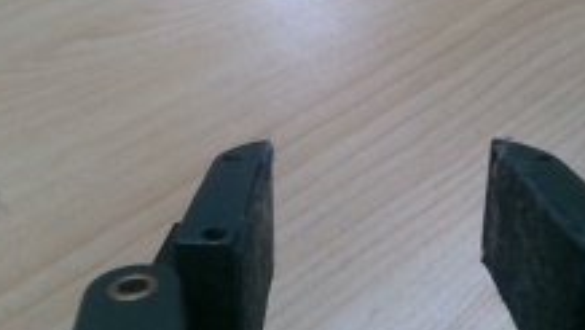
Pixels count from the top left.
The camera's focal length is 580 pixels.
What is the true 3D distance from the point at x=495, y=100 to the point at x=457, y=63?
~2.6 centimetres

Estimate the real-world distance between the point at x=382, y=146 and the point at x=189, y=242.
I get 15.8 centimetres.

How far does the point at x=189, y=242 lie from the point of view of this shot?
7.6 centimetres.

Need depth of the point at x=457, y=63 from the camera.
Approximately 25.2 centimetres.

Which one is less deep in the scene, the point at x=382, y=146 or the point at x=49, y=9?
The point at x=382, y=146 is nearer.

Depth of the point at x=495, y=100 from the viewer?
Around 23.8 centimetres.

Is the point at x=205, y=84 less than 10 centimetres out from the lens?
No.

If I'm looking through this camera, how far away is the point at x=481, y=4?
27.6 centimetres, roughly.

